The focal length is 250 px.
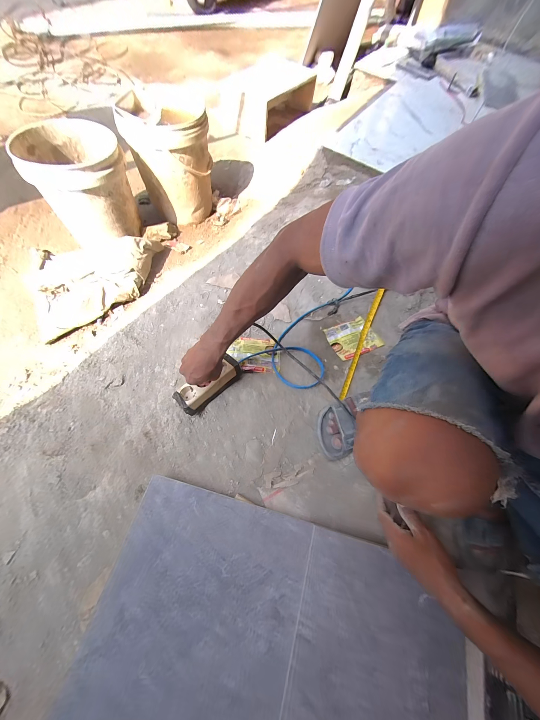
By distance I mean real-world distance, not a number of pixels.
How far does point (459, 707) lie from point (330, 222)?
0.73m

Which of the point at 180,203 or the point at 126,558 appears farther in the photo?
the point at 180,203

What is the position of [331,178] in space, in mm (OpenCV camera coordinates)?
(286, -846, 1143)

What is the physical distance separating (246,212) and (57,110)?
4.713ft

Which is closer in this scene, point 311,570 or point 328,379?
point 311,570

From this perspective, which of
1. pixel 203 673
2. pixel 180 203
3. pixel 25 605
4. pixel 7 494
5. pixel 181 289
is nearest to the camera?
pixel 203 673

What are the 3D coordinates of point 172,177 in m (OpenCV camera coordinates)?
(-0.377, -0.708, 0.950)

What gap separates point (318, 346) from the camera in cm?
68.8

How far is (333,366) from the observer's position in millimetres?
661

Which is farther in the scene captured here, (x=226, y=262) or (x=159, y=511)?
(x=226, y=262)

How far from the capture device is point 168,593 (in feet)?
1.30

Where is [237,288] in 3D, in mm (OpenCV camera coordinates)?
(-50, -109, 374)

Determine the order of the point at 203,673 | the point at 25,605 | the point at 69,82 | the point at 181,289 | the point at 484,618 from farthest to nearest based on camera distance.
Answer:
the point at 69,82
the point at 181,289
the point at 25,605
the point at 203,673
the point at 484,618

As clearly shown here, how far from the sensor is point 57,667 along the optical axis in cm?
37.2

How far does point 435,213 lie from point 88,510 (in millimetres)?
658

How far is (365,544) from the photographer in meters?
0.44

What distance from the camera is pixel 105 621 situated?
1.261 feet

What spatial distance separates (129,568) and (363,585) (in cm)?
39.6

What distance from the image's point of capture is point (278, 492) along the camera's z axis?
49.0cm

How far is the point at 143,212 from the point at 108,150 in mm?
321

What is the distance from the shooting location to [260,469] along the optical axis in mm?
497

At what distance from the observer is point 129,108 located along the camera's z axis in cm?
91.8

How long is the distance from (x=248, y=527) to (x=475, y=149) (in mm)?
534
